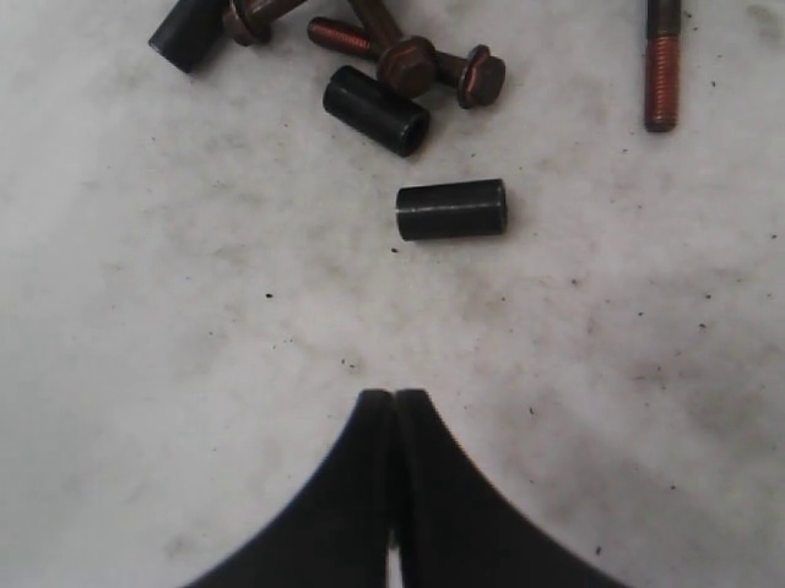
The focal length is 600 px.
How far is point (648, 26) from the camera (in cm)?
18.8
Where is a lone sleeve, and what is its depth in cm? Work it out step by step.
Location: (451, 210)
Endpoints: (396, 214), (507, 206)
Apparent span = √((507 - 396)² + (214 - 206)²) = 111 px
True span ≈ 3.5 cm
Depth = focal length · true span / apparent span = 600 · 3.5 / 111 = 18.9 cm
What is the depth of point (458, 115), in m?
0.205
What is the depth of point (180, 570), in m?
0.212
